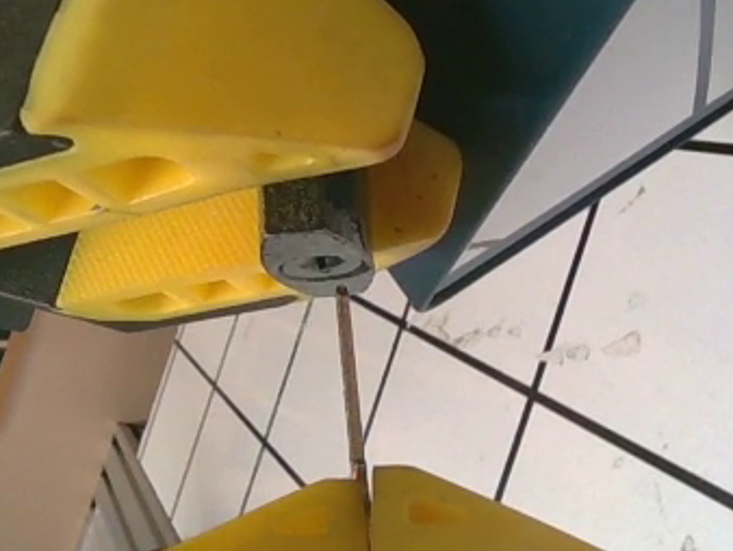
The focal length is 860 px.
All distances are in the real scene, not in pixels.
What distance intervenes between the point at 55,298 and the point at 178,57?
2.57 inches

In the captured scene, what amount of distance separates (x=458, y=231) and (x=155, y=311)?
0.054 metres

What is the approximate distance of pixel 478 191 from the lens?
13.5cm

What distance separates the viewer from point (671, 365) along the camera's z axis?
273 millimetres

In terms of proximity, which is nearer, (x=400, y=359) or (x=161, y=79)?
(x=161, y=79)

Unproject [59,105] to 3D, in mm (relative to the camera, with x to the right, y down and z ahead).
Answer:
(-29, -16, 79)

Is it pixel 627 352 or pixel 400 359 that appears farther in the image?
pixel 400 359

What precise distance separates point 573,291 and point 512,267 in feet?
0.119

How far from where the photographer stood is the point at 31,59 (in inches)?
3.20

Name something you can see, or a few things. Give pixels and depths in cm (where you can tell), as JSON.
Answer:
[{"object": "key", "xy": [352, 391]}, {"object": "padlock", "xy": [315, 241], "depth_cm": 10.7}]

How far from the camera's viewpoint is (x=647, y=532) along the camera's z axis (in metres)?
0.268

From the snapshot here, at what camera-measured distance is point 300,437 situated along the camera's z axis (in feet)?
1.541

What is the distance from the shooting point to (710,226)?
0.273 meters

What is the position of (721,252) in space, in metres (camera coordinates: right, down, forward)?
(0.109, -0.007, 0.267)

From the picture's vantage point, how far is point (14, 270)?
0.445 ft

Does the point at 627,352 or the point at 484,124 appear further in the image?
the point at 627,352

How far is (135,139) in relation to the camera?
8.4cm

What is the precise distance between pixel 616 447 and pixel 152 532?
414mm
